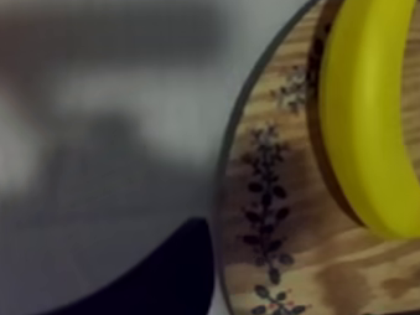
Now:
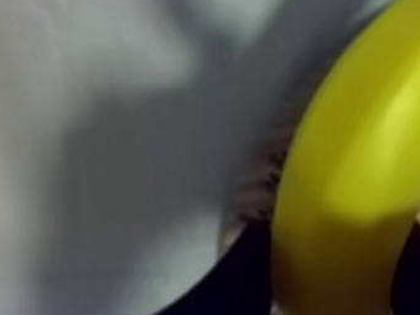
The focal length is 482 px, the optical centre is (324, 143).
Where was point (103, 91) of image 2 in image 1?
[121, 19]
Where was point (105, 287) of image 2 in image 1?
[96, 229]
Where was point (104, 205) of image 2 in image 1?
[107, 134]
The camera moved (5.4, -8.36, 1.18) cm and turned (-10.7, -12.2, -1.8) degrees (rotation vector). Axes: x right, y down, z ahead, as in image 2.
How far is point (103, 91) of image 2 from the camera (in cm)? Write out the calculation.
In image 1: (121, 19)
Lens distortion: too large to triangulate
Estimated depth: about 21.5 cm
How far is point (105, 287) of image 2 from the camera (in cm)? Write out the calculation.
In image 1: (96, 229)
Lens distortion: too large to triangulate
Estimated depth: about 24.1 cm
